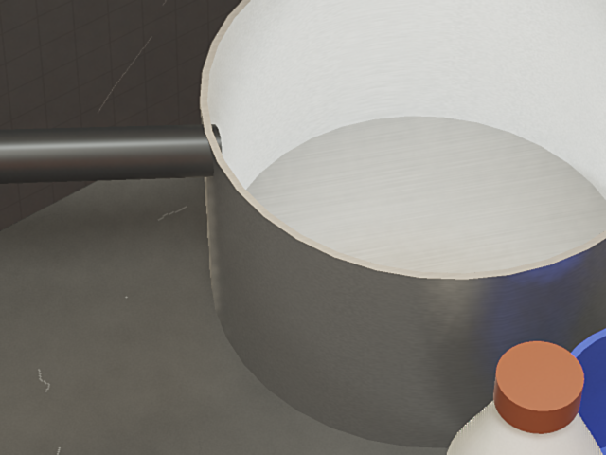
1. Along the viewing direction, how far away is the spot at (x=557, y=194) (millimeters)? Tell me briefly.
Somewhere near 1135 millimeters.
2. 2200 millimeters — is the spot at (x=355, y=173) closer than that to the camera?
yes
3. If I'm looking through this camera, how far away is the spot at (x=332, y=162) (millimeters)? Tell me briefly.
Approximately 1146 millimeters.
4. For this image, is the spot at (x=32, y=435) less than 1800 millimeters away from the camera?
yes
5. How far off is the spot at (x=311, y=347) from the spot at (x=328, y=345) (millimeters)? Tell me briefly.
~10 millimeters
6. Can you tell how far the spot at (x=311, y=105) is from the camera (millimeters)? Tell me briefly.
Its depth is about 1140 millimeters.
